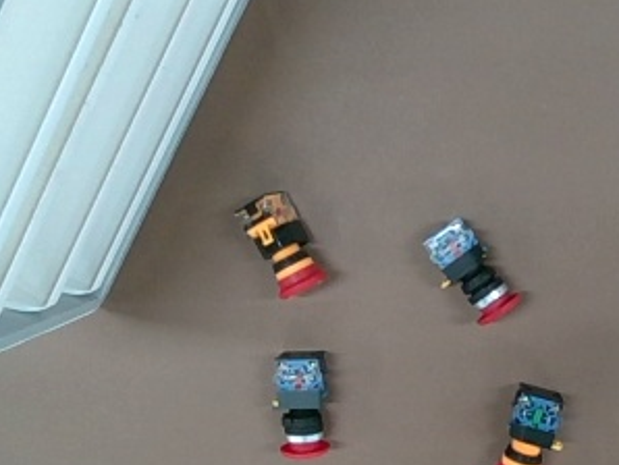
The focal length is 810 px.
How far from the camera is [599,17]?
0.57m

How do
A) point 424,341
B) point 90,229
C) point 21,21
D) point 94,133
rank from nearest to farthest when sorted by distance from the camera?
1. point 21,21
2. point 94,133
3. point 90,229
4. point 424,341

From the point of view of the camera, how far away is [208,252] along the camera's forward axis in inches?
25.43

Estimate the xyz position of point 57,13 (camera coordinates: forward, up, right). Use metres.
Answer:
(0.412, 0.104, -0.119)

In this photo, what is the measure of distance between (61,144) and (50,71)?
5.5 cm

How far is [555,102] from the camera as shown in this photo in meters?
0.58

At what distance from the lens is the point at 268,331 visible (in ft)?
2.11

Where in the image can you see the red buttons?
[530, 441]

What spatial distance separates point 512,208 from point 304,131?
167 mm

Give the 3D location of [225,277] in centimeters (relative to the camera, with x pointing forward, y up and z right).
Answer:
(64.5, -3.6, -6.3)

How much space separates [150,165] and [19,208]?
15.8cm

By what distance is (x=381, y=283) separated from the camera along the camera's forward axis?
0.62 metres

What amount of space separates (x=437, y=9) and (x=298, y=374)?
291mm

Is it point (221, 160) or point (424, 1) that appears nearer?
point (424, 1)

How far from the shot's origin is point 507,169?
1.944 feet

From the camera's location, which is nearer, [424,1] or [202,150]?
[424,1]

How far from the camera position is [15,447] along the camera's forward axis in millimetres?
696

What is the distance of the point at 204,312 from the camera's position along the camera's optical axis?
0.65 metres
